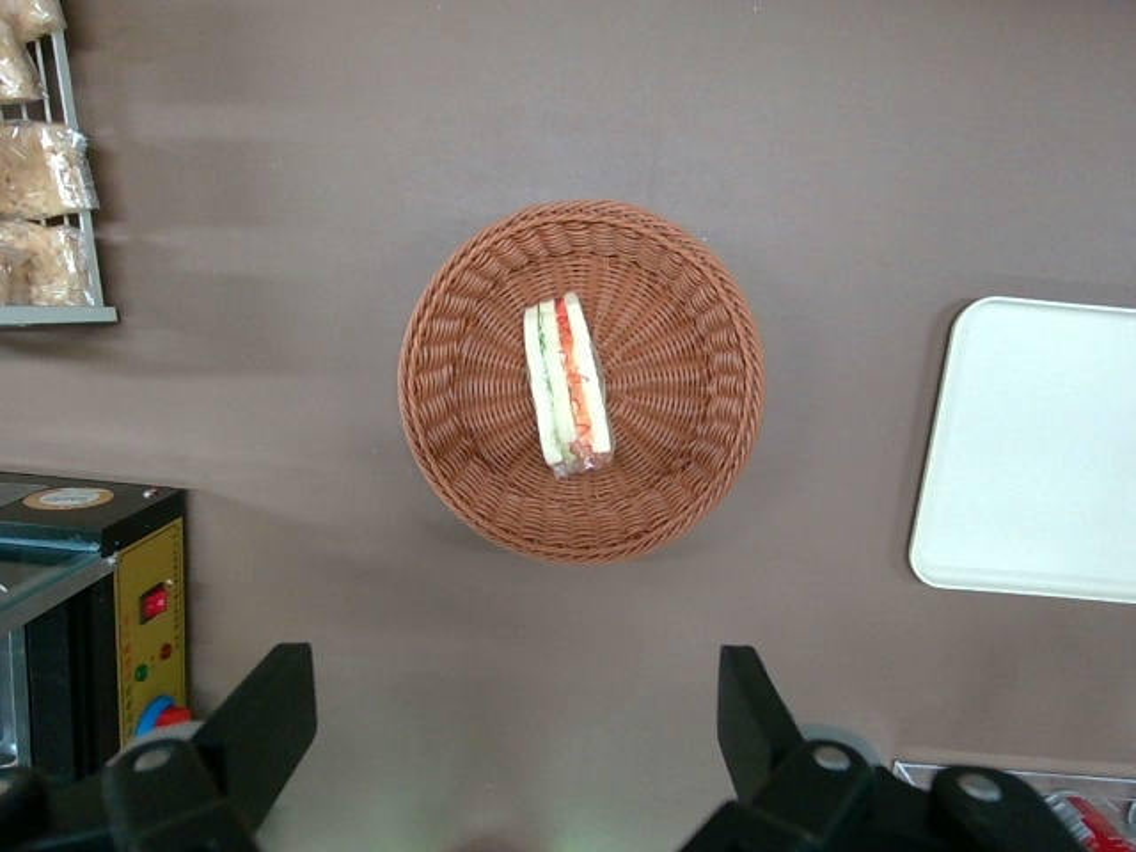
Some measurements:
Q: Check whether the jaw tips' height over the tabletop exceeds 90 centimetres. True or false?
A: false
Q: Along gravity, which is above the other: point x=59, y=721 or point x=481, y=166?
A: Point x=59, y=721 is higher.
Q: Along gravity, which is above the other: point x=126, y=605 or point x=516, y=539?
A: It's point x=126, y=605.
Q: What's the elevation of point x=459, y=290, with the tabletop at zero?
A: It's 4.1 centimetres up.
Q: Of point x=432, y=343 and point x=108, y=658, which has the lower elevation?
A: It's point x=432, y=343.
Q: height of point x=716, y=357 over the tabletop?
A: Its height is 2.4 centimetres.
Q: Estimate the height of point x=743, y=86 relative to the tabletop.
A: Its height is 0.0 centimetres.
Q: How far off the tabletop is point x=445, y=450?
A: It's 3.5 centimetres up.
